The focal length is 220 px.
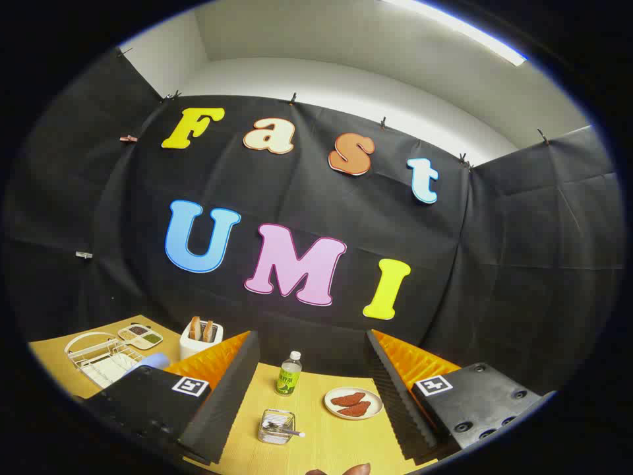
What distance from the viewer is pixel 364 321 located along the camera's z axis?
822 millimetres

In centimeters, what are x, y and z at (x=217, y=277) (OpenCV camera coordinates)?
(-38.9, 17.7, 77.6)

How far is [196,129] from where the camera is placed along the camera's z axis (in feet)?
2.787

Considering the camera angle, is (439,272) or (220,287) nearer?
(220,287)

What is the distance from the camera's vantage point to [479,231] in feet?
2.807

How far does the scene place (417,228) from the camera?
898 mm

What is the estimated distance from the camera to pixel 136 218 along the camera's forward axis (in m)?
0.759

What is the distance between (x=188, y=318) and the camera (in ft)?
2.423

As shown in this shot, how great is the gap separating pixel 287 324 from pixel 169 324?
55.0 centimetres

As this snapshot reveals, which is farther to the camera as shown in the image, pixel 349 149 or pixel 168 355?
pixel 349 149

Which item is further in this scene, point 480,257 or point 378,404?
point 480,257

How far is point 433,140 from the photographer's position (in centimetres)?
99.5

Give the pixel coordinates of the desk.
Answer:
(344, 449)

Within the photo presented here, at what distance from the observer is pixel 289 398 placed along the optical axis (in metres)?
0.484

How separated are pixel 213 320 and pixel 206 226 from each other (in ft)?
1.443

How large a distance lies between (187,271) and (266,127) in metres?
0.819

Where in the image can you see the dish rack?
(98, 360)

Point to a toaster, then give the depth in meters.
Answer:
[202,338], 0.515 meters

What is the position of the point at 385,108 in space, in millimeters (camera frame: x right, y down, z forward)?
(395, -862, 995)

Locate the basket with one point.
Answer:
[276, 425]

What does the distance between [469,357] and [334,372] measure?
64.5cm
